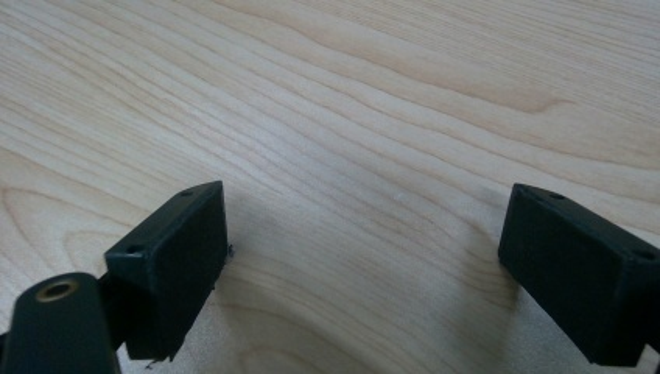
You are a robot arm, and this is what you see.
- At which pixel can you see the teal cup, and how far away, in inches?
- teal cup not visible
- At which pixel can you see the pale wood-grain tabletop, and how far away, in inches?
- (x=374, y=100), 5 inches
